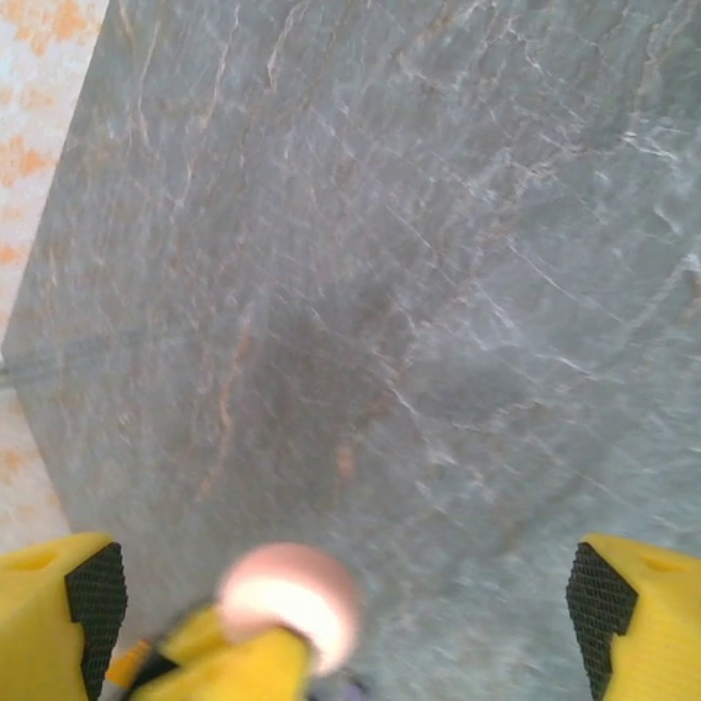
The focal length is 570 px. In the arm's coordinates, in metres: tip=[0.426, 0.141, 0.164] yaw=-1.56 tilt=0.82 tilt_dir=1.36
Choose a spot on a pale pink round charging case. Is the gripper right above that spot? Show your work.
Pale pink round charging case: pixel (291, 596)
Where the gripper would land: (658, 364)
Offset right in the image ≈ -0.067 m
Offset up in the image ≈ -0.071 m
Image right, in the arm's axes = (cos(yaw), sin(yaw)) = (cos(-1.56), sin(-1.56)) = (0.011, -1.000)
Image up, in the arm's axes = (-sin(yaw), cos(yaw)) = (1.000, 0.011)
Move = offset right × image right + offset up × image up = -0.067 × (0.011, -1.000) + (-0.071) × (1.000, 0.011) = (-0.072, 0.066) m
Target = tip + move = (0.426, 0.141) + (-0.072, 0.066) = (0.354, 0.207) m
Length of the move = √((-0.072)² + 0.066²) = 0.098 m
Lined up (within 0.02 m)? 0.098 ≥ 0.02, so no
